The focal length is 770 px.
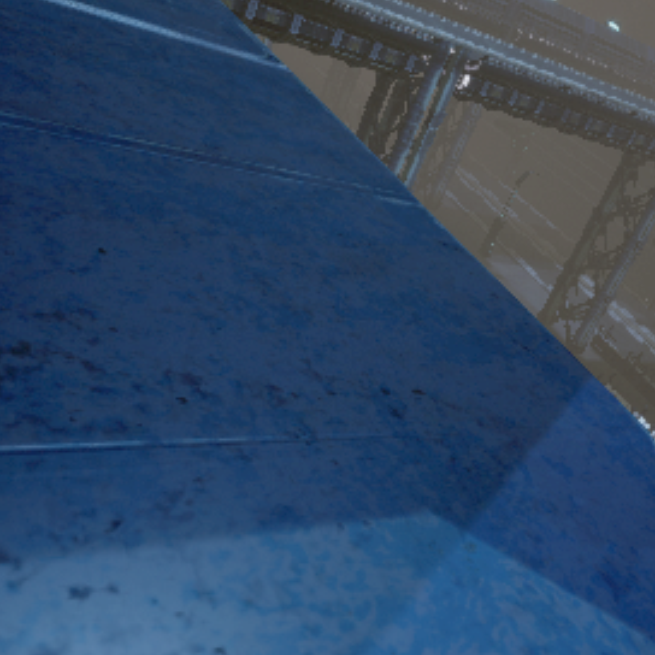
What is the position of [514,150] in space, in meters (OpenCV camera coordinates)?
(14.68, -13.87, 57.86)

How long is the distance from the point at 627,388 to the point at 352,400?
3732 centimetres

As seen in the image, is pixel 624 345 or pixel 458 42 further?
pixel 624 345

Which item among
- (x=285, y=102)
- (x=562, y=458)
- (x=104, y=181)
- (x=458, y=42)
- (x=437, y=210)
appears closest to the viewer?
(x=562, y=458)

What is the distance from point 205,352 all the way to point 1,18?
1.31 metres

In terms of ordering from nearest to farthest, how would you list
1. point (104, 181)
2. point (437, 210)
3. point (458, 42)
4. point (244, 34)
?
point (104, 181) → point (244, 34) → point (458, 42) → point (437, 210)

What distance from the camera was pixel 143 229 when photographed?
1.28 metres

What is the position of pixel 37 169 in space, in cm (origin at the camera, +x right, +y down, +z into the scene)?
(-45, -26, 133)

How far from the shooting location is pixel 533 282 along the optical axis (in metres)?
43.1

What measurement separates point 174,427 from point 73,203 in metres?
0.53

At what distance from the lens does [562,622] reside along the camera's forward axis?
84 cm

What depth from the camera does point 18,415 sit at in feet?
2.81

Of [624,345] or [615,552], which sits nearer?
[615,552]

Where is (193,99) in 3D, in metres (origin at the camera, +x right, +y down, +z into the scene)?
(-0.31, -0.56, 1.94)

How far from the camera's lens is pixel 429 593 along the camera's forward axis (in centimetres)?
82

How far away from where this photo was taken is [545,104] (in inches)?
1056

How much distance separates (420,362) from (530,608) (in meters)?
0.46

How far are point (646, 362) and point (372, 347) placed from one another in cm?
4145

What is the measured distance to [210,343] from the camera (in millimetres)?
1076

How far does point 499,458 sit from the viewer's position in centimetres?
106

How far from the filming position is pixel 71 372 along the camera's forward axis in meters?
0.94

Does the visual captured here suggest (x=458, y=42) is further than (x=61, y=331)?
Yes

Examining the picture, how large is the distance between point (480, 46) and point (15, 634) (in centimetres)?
2628
